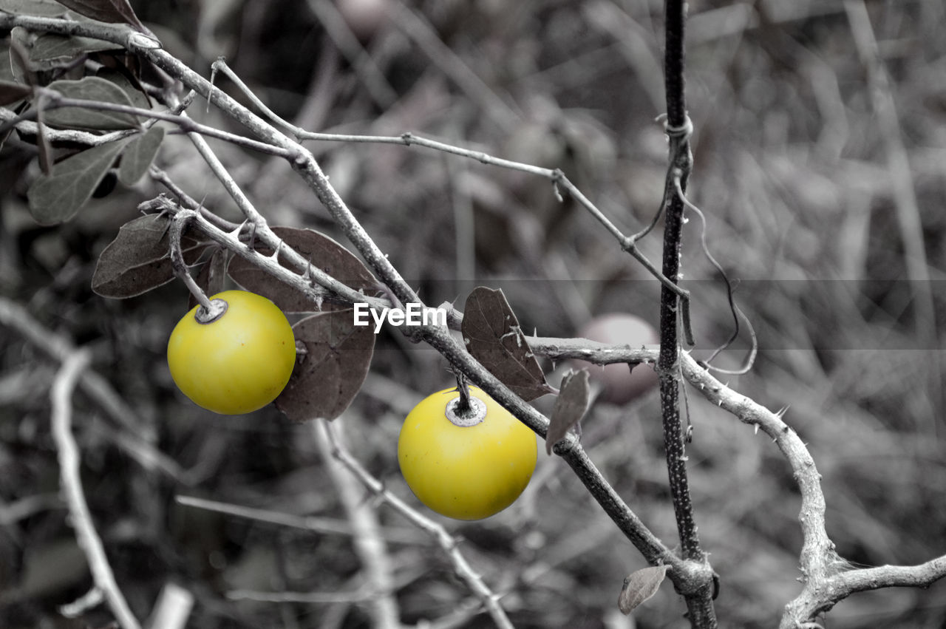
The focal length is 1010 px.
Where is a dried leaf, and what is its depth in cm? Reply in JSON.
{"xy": [315, 256], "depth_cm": 19.6}
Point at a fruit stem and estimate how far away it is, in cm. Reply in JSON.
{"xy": [183, 270], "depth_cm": 17.9}
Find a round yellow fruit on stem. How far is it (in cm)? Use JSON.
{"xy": [465, 456], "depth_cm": 18.5}
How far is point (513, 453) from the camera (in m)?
0.19
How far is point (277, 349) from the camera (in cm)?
18.7
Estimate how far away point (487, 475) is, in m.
0.18
